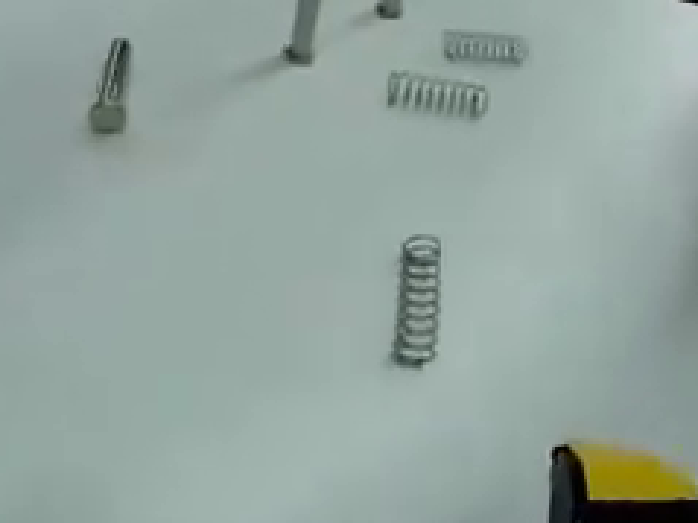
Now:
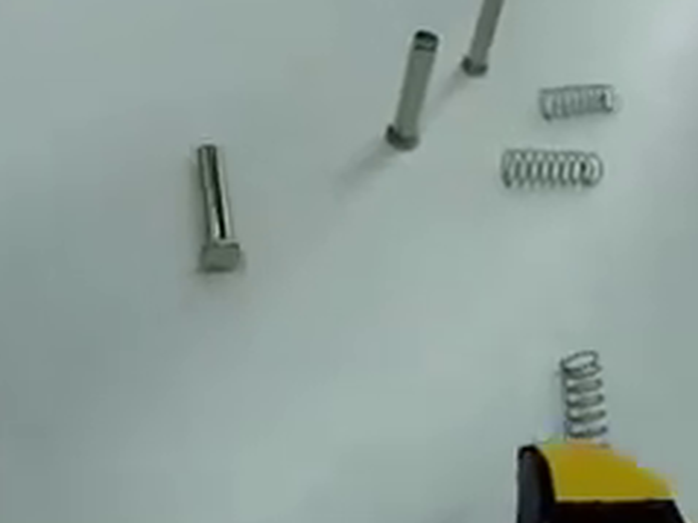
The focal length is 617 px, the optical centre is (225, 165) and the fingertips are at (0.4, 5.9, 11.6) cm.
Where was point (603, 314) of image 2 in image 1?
[460, 218]
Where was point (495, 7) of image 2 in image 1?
out of view
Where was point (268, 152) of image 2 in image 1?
[174, 53]
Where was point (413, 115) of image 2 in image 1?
[308, 34]
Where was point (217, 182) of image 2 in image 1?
[121, 66]
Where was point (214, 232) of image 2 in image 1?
[105, 98]
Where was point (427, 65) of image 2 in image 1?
out of view
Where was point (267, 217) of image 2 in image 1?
[158, 99]
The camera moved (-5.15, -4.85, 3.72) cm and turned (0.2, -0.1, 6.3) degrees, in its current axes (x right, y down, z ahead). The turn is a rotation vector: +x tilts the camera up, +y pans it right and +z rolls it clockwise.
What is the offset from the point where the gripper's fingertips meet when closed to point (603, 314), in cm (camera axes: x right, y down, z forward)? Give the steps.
Same point in image 1: (460, 218)
Lens distortion: too large to triangulate
Depth by eye: about 21.8 cm
Right of the camera: about 15.8 cm
Down from the camera: about 6.2 cm
From the fingertips = (right, down, depth) - fingertips = (15.8, 6.2, 21.8) - (0.4, 5.9, 11.6) = (15.4, 0.3, 10.2) cm
If I closed now, would that point be between the fingertips? no
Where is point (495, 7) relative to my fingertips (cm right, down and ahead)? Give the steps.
Same point in image 1: out of view, so can't triangulate
Depth by eye: about 29.5 cm
Right of the camera: about 14.2 cm
Down from the camera: about -8.3 cm
From the fingertips = (right, down, depth) - fingertips = (14.2, -8.3, 29.5) - (0.4, 5.9, 11.6) = (13.8, -14.2, 17.9) cm
If I closed now, would that point be between the fingertips? no
